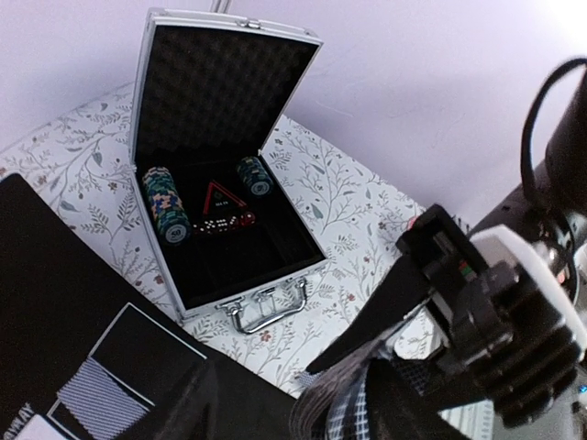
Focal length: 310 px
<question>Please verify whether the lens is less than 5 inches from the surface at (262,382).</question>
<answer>no</answer>
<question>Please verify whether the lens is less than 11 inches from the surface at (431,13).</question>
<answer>no</answer>
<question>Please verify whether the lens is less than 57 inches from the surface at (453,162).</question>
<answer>yes</answer>
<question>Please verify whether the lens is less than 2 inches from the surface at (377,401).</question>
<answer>no</answer>
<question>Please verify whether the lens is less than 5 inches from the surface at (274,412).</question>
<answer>no</answer>
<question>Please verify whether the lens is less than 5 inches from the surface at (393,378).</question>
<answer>yes</answer>
